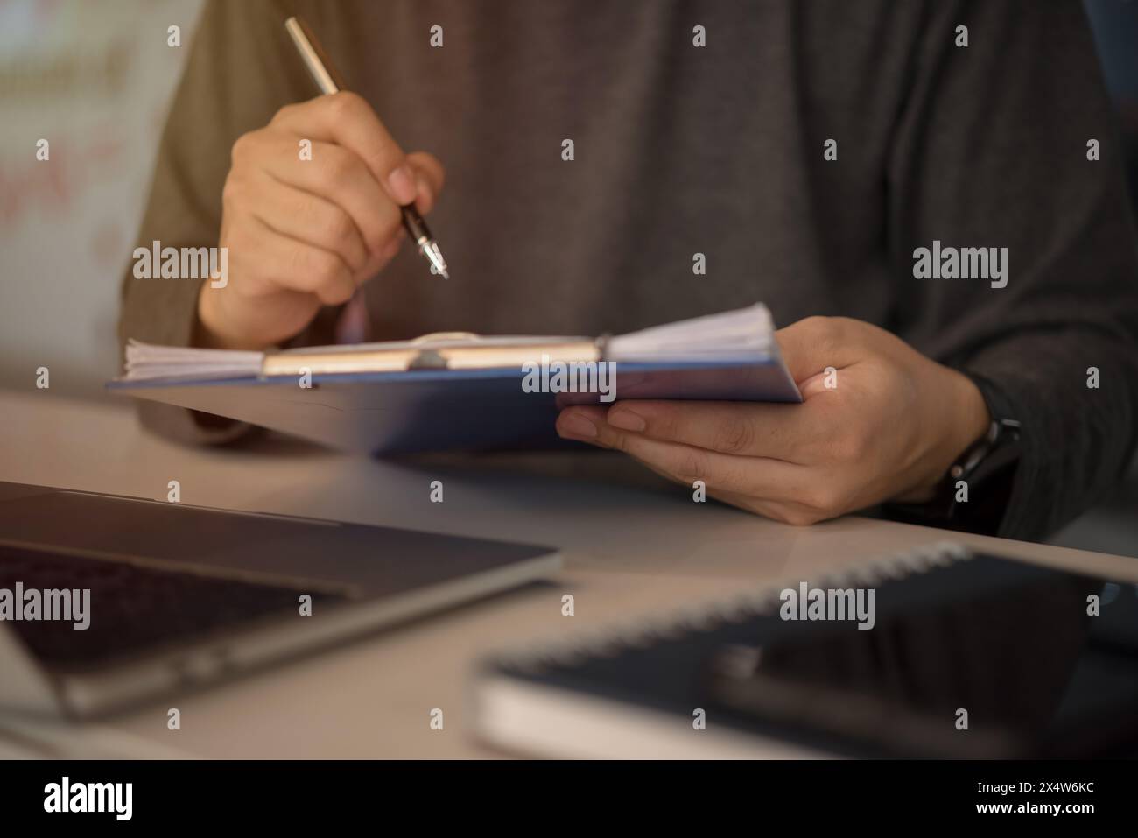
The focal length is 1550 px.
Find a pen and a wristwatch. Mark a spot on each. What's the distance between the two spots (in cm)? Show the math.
Pen: pixel (334, 86), depth ~ 59.4 cm
Wristwatch: pixel (974, 488), depth ~ 54.2 cm
Difference across the image ~ 27.6 cm
Depth difference = 59.4 - 54.2 = 5.2 cm
Straight-line distance = sqrt(difference across the image**2 + depth difference**2) = sqrt(27.6**2 + 5.2**2) = 28.1 cm
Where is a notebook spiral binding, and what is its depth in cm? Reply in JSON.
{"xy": [718, 613], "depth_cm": 39.4}
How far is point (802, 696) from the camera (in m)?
0.349
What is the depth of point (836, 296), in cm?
71.4
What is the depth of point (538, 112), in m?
0.729
